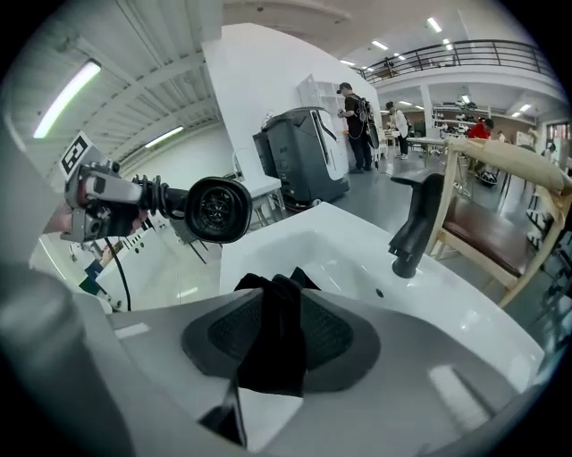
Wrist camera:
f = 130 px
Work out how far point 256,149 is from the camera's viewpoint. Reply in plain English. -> Roughly 1.54m from the viewpoint.
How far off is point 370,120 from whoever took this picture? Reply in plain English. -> Its depth is about 1.71m.
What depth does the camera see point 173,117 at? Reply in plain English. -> The depth is 2.32m.
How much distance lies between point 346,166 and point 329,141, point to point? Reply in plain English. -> Estimated: 1.22m.
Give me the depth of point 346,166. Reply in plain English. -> Approximately 2.25m.
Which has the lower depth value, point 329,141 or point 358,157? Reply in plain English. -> The closer one is point 329,141.
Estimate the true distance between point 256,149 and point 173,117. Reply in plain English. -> I get 3.11m.
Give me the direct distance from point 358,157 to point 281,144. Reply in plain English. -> I get 1.69m.
